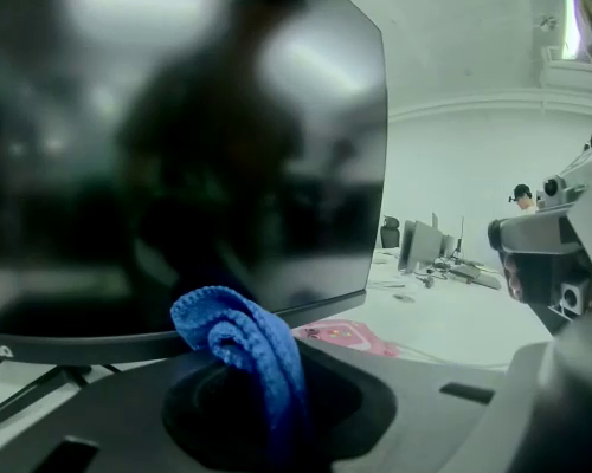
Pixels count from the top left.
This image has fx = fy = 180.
When the spot at [265, 207] and the screen located at [133, 153] are compared by camera distance, the farther is the spot at [265, 207].
The spot at [264, 157] is farther from the camera than the spot at [130, 160] by 43 millimetres.
The spot at [251, 258] has a depth from the camera of 111 millimetres.
Comparing how far the spot at [399, 175] and the spot at [278, 166] are from the camera, the nearer is the spot at [278, 166].
The spot at [339, 90] has a depth from the camera of 133 millimetres.
